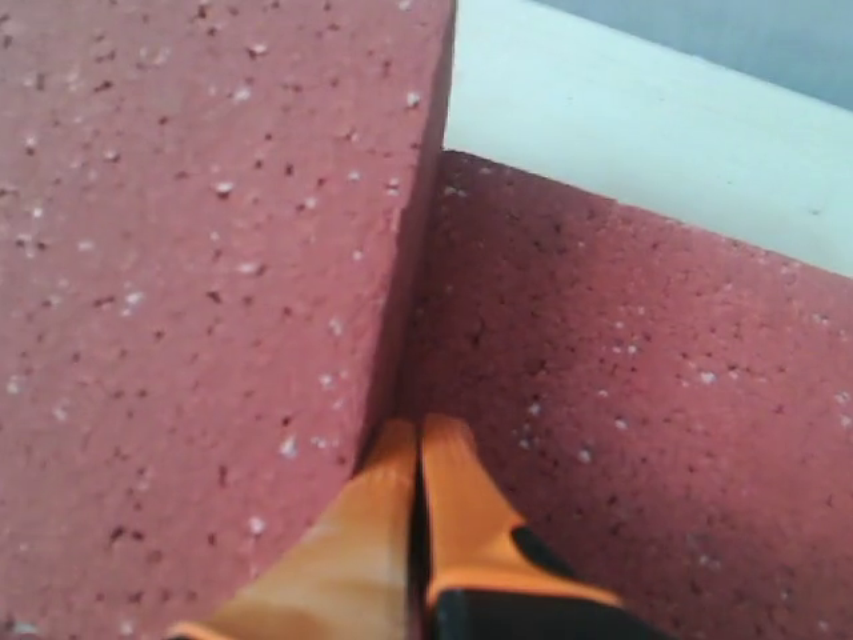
- Work out how much the end effector should move sideways and vertically to point at the brick at x=217, y=166. [millimetres]
= left by 34; up by 53
- How deep is the brick at x=217, y=166 relative to the fingertips, in the gripper's pointing direction, in millimetres? Leave out the unit.
= 10
